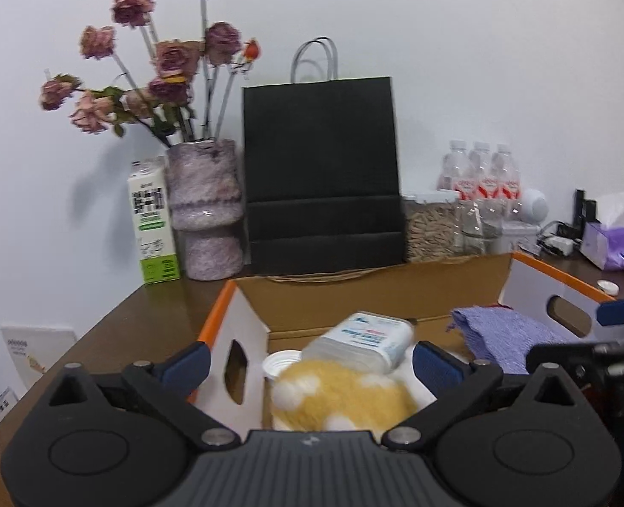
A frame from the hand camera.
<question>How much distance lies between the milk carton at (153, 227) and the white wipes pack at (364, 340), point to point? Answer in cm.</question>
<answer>45.4cm</answer>
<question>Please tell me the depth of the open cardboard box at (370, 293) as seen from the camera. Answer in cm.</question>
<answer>Maybe 32.6cm.</answer>
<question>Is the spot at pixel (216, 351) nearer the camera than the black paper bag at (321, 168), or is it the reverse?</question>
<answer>Looks like the spot at pixel (216, 351).</answer>
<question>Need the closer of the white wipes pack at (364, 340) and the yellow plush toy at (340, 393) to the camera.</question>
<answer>The yellow plush toy is nearer the lens.</answer>
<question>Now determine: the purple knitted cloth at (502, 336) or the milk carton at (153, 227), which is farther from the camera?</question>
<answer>I'd go with the milk carton.</answer>
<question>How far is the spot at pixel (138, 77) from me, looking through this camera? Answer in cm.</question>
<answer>Approximately 54.0cm.</answer>
